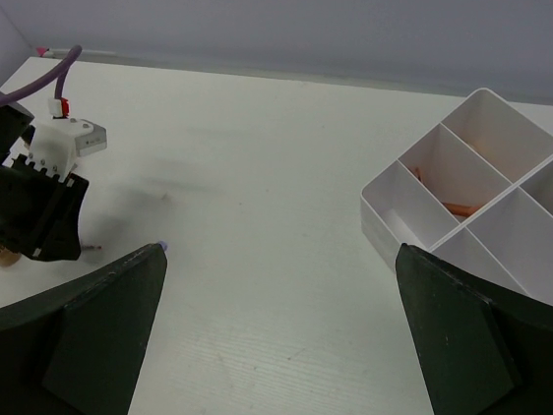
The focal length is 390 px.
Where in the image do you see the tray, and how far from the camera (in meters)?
(378,222), 0.388 meters

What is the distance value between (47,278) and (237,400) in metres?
0.294

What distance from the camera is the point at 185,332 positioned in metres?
0.423

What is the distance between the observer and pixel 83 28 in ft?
2.418

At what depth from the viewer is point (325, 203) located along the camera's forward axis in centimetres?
48.4

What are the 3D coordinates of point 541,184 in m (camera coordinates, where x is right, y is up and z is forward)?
(0.235, 0.020, 0.339)

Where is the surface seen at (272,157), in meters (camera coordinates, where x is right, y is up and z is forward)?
(-0.006, 0.069, 0.538)

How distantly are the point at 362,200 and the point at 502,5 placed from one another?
309mm

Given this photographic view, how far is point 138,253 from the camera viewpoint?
13.1 centimetres

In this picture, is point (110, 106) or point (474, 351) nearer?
point (474, 351)

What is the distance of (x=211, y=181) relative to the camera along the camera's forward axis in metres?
0.534

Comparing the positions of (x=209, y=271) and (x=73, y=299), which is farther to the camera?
(x=209, y=271)

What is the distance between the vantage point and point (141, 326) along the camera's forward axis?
0.418 feet

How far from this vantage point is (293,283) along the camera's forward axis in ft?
1.421

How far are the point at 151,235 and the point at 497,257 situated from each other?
40.4 cm

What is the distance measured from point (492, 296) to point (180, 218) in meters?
0.453

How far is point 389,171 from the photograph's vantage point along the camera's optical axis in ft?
1.296

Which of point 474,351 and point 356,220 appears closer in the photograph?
point 474,351

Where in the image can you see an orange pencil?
(452, 207)
